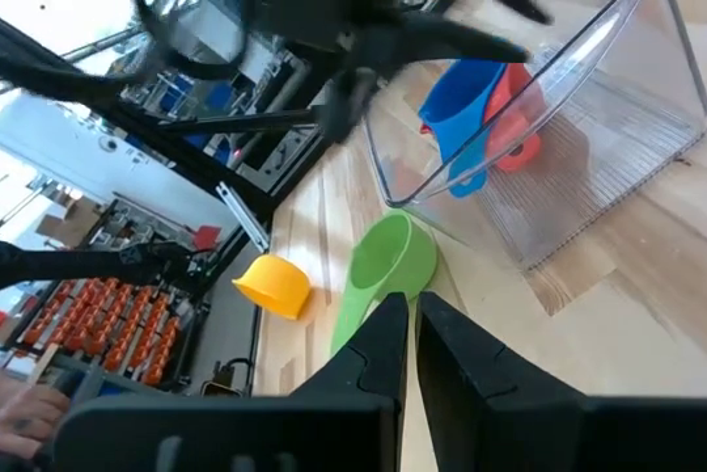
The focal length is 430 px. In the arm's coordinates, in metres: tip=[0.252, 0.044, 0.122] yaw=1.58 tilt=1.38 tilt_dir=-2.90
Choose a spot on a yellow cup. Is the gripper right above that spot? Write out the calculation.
Yellow cup: pixel (275, 286)
Where the gripper would land: (657, 464)
Gap right in the image ≈ -0.250 m
Gap up in the image ≈ 0.247 m
Image right, in the arm's axes = (cos(yaw), sin(yaw)) = (cos(1.58), sin(1.58)) = (-0.009, 1.000)
Image up, in the arm's axes = (-sin(yaw), cos(yaw)) = (-1.000, -0.009)
Move = gap right * image right + gap up * image up = -0.250 * (-0.009, 1.000) + 0.247 * (-1.000, -0.009) = (-0.245, -0.252) m
Target = tip + move = (0.252, 0.044) + (-0.245, -0.252) = (0.007, -0.208) m
Length of the move = sqrt((-0.245)^2 + (-0.252)^2) = 0.351 m
Lined up (within 0.02 m)? 0.351 >= 0.02, so no
